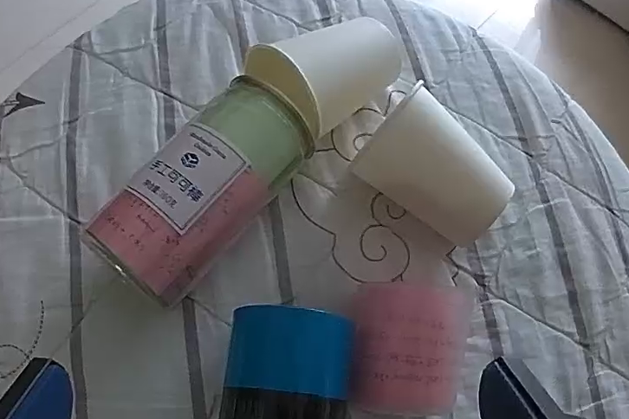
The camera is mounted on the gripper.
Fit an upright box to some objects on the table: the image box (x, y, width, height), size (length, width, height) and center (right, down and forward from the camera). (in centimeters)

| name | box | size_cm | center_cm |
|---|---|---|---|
| pink cup | [350, 281, 121, 135] | [6.8, 6.1, 5.5] | [5.0, 8.1, 28.9] |
| white paper cup | [352, 82, 163, 164] | [8.9, 5.4, 6.6] | [7.3, -1.6, 32.7] |
| white paper cup | [243, 17, 159, 122] | [9.4, 6.8, 7.0] | [0.9, -8.9, 34.7] |

